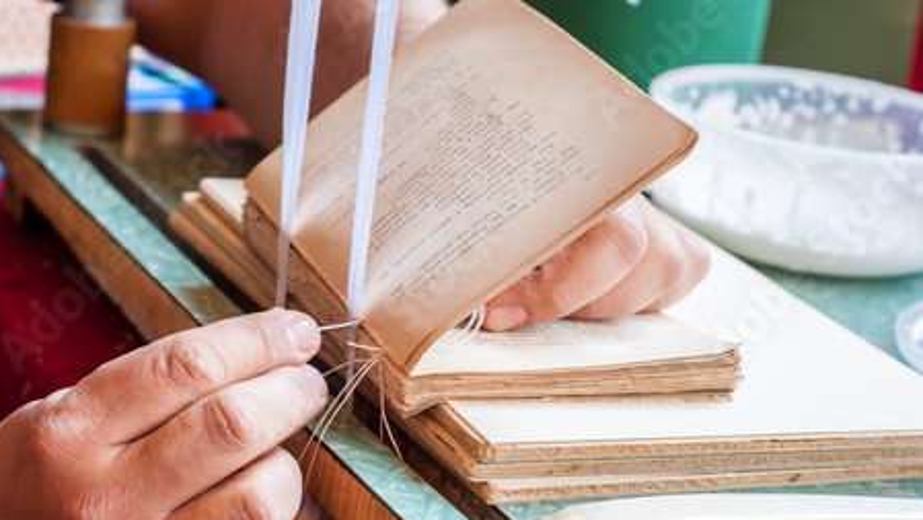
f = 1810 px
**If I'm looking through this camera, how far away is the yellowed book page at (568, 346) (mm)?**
629

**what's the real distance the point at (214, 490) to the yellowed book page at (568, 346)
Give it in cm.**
13.8

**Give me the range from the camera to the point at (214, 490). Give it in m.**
0.572

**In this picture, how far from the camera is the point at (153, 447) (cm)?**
56.8

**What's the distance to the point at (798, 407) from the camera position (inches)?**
25.0

